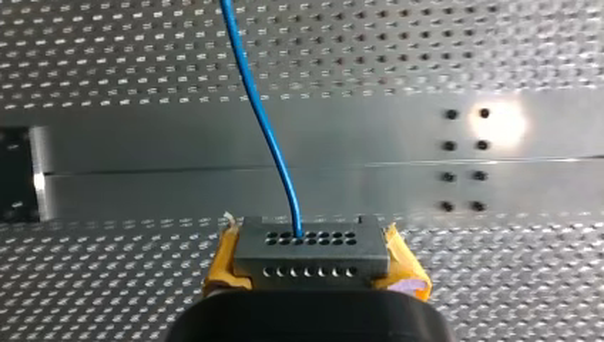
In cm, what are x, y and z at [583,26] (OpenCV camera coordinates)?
(25.5, -14.3, 39.1)

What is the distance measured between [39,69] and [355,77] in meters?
0.31

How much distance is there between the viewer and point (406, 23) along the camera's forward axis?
399 mm

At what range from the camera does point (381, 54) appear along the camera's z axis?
405mm

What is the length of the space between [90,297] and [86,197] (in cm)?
11.0

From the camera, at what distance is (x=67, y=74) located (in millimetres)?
424

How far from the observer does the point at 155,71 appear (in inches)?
16.52

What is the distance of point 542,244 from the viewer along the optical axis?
431mm

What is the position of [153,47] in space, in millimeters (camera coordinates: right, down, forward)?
(-146, -131, 417)

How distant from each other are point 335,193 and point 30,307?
1.172 ft

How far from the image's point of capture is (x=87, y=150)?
437 mm

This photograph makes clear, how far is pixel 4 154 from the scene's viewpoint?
0.44 meters

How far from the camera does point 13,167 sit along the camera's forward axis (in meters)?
0.44

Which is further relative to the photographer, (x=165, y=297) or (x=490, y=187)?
(x=165, y=297)

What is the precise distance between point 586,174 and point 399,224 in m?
0.18

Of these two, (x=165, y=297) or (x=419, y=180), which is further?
(x=165, y=297)
